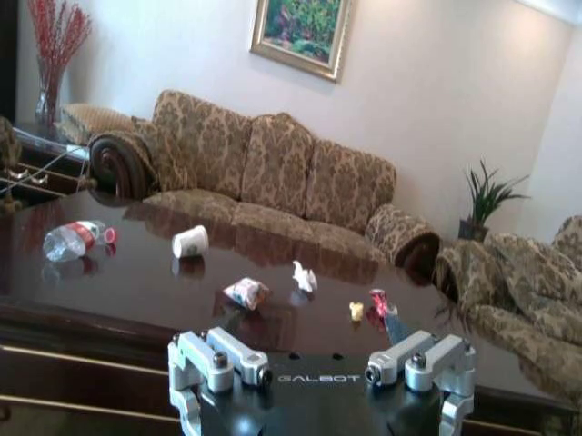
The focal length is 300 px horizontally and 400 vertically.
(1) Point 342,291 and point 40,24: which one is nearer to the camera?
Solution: Of the two, point 342,291 and point 40,24, the one nearest the camera is point 342,291.
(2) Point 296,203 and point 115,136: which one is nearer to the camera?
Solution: Of the two, point 296,203 and point 115,136, the one nearest the camera is point 115,136.
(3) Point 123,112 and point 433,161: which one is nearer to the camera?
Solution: Of the two, point 123,112 and point 433,161, the one nearest the camera is point 123,112.
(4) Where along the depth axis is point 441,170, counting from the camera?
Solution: Point 441,170 has a depth from the camera of 295 centimeters.
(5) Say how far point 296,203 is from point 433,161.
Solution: Point 296,203 and point 433,161 are 148 centimeters apart.
